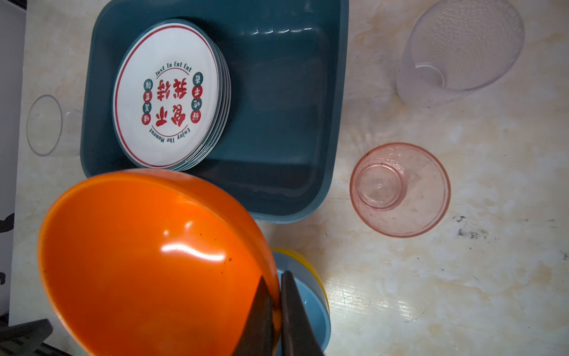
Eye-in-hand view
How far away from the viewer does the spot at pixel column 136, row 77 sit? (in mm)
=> 313mm
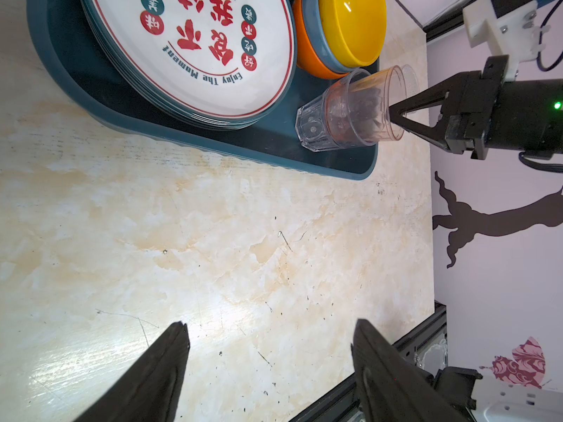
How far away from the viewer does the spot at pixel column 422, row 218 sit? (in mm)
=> 616mm
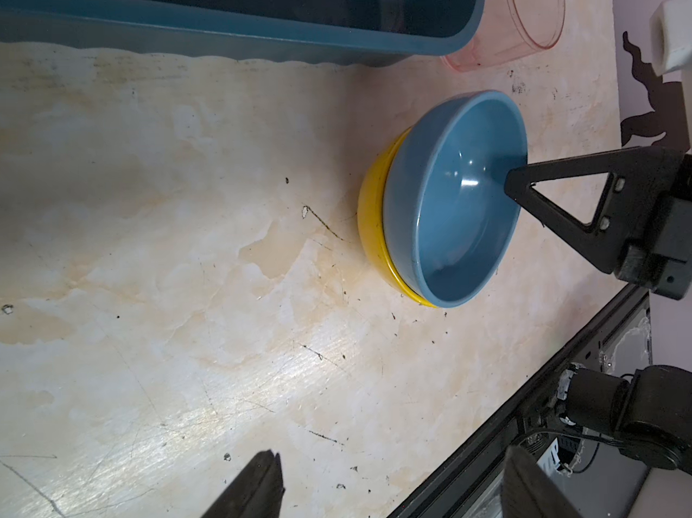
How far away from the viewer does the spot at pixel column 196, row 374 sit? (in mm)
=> 210mm
